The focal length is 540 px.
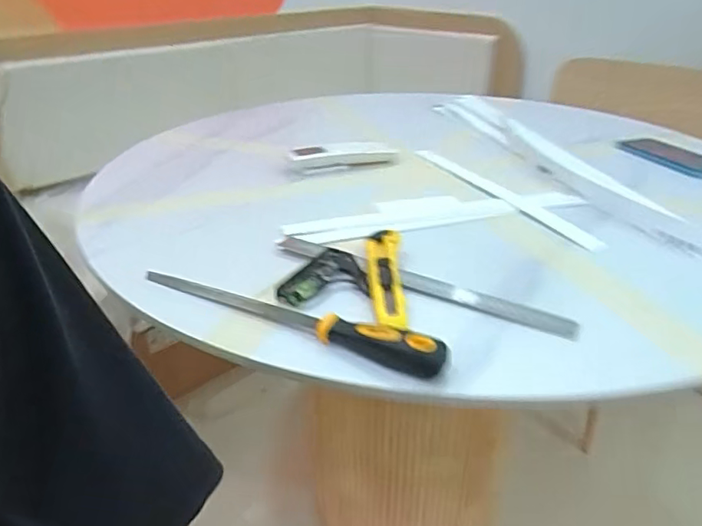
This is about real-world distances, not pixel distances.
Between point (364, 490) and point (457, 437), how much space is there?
0.21m

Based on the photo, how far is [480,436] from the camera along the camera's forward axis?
831 millimetres

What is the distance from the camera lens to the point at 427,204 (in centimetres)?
69.8

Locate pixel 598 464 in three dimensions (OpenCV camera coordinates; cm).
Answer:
(61.2, 49.7, 136.4)

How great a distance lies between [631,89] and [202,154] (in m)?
1.03

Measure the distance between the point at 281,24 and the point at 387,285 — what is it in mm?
1843

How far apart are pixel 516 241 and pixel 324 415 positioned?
46.6 centimetres

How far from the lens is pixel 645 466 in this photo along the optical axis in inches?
52.00

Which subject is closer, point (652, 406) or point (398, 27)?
point (652, 406)

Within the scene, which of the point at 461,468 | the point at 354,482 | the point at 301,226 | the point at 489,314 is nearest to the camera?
the point at 489,314

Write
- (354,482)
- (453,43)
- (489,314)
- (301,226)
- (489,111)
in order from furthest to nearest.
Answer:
1. (453,43)
2. (489,111)
3. (354,482)
4. (301,226)
5. (489,314)

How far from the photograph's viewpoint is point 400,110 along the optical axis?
3.799 ft

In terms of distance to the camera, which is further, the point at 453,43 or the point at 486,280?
the point at 453,43

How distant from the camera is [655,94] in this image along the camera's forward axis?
50.14 inches

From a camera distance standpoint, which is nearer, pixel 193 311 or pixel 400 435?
pixel 193 311

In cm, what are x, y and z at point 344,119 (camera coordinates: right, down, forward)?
(-1.4, -28.7, 107.6)

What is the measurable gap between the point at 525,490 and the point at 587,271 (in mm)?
1048

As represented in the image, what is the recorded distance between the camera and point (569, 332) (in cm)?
46.5

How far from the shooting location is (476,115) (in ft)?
3.53

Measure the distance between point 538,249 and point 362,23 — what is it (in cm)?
168.0

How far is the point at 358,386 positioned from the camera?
16.14 inches

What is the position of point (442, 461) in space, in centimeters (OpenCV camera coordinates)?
(14.2, 31.1, 86.1)

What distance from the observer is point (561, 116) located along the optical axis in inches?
42.11
